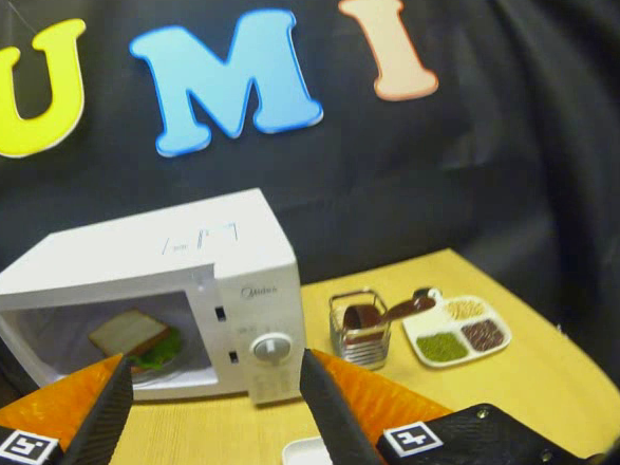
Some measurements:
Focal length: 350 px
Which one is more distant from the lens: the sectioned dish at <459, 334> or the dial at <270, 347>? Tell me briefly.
I'd go with the sectioned dish.
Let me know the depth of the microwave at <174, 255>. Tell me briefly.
Looks like 14.1 in.
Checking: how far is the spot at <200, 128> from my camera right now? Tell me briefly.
It's 23.4 in away.
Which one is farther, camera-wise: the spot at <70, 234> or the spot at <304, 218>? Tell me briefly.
The spot at <304, 218> is farther.
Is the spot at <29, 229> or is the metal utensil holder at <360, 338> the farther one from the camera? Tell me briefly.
The spot at <29, 229> is further away.
